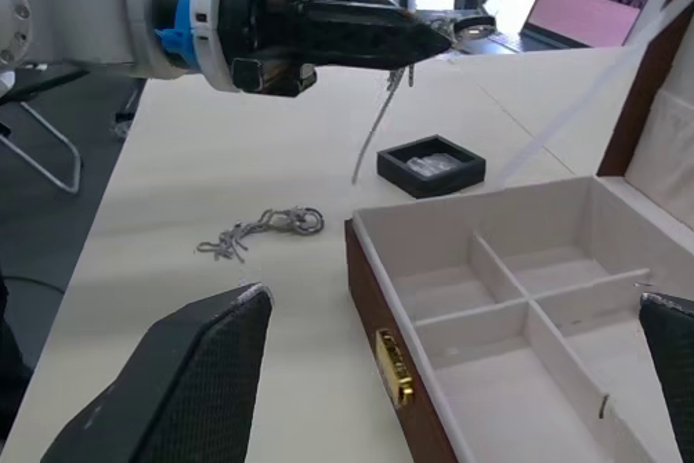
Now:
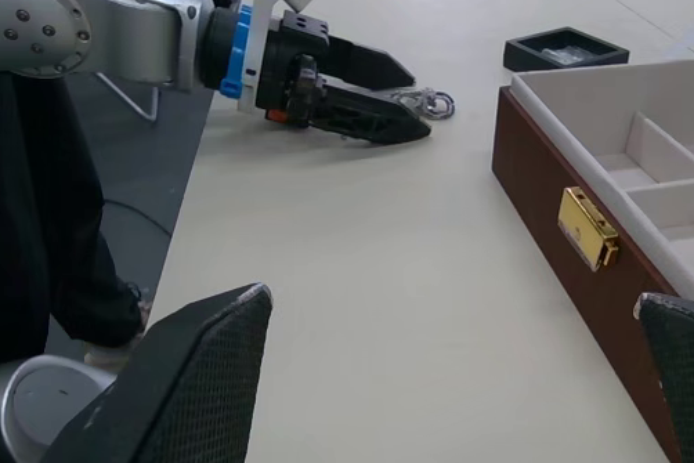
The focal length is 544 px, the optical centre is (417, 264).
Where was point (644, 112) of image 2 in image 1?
[478, 233]
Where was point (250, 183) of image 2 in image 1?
[120, 312]
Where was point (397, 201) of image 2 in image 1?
hidden
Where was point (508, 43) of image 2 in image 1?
[379, 154]
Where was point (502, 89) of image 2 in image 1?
[347, 222]
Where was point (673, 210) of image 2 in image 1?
[492, 330]
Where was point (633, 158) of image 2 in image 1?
[475, 269]
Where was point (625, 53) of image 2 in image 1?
[482, 161]
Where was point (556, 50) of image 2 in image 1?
[423, 158]
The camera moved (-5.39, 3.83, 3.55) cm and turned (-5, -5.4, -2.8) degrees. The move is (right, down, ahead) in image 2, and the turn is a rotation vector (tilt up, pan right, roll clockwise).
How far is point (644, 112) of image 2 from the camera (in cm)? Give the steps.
Match in image 1: (478, 233)
Lens distortion: small
Without the rotation = (478, 233) rotated by (5, 5.4, 2.8) degrees = (534, 189)
Disparity in x = 534 − 644 = -110 px
Pixels from centre = 534 − 417 = 117 px
Depth = (focal length × move right − pixels from centre × move ahead) / disparity = (544 × (-5.39) − 117 × 3.55) / (-110) = (-2932.16 − 415.35) / (-110) = -3347.51 / (-110) = 30.4 cm
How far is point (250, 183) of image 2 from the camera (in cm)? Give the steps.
Match in image 1: (120, 312)
Lens distortion: small
Without the rotation = (120, 312) rotated by (5, 5.4, 2.8) degrees = (183, 251)
Disparity in y = 251 − 183 = 68 px
Pixels from centre = 251 − 264 = -13 px
Depth = (focal length × move down − pixels from centre × move ahead) / disparity = (544 × 3.83 − (-13) × 3.55) / 68 = (2083.52 − (-46.15)) / 68 = 2129.67 / 68 = 31.3 cm
